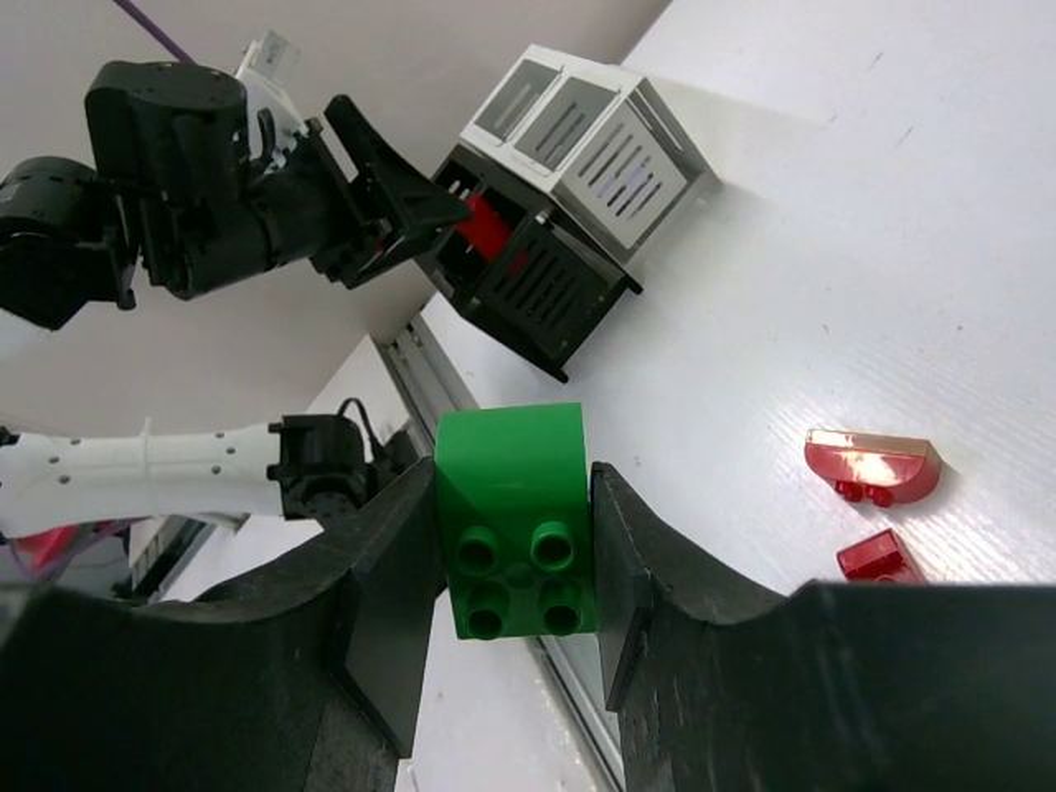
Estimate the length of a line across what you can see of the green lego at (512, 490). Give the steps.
Actual span ≈ 4.8 cm
Edges: (506, 410), (523, 635)
Span in the image = sqrt((523 - 506)^2 + (635 - 410)^2) = 226 px
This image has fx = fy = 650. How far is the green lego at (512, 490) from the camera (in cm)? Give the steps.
Depth = focal length * actual span / span in the image = 650 * 4.8 / 226 = 13.8 cm
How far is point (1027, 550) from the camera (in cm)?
30.9
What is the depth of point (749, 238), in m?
0.500
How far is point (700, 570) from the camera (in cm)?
8.3
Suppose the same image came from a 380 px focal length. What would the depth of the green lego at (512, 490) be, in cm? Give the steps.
Depth = focal length * actual span / span in the image = 380 * 4.8 / 226 = 8.1 cm
